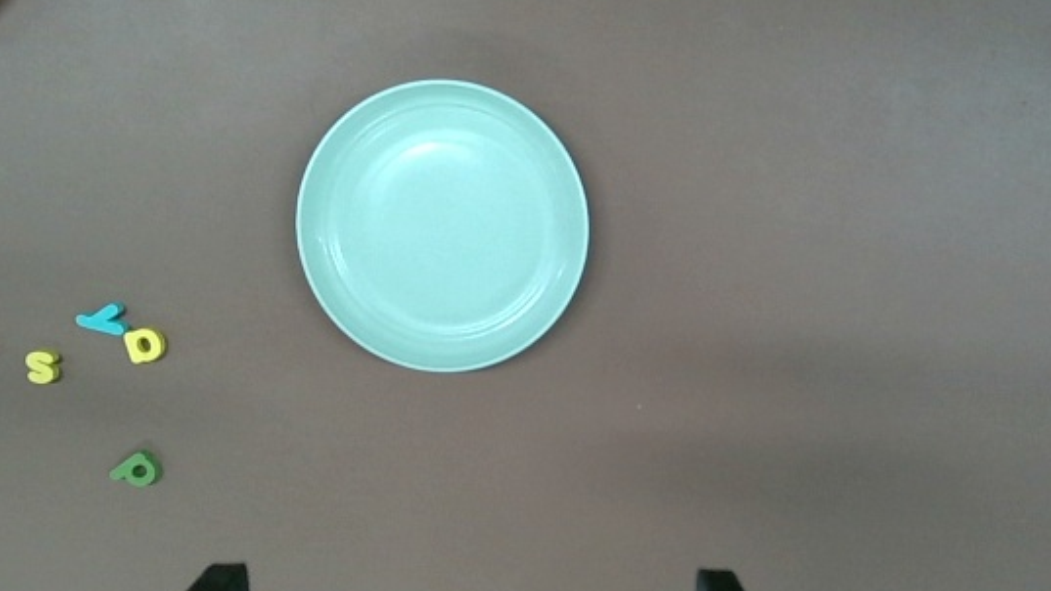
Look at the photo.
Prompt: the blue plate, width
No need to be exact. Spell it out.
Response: eight inches

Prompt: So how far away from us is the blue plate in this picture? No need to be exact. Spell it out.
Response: twenty-one inches

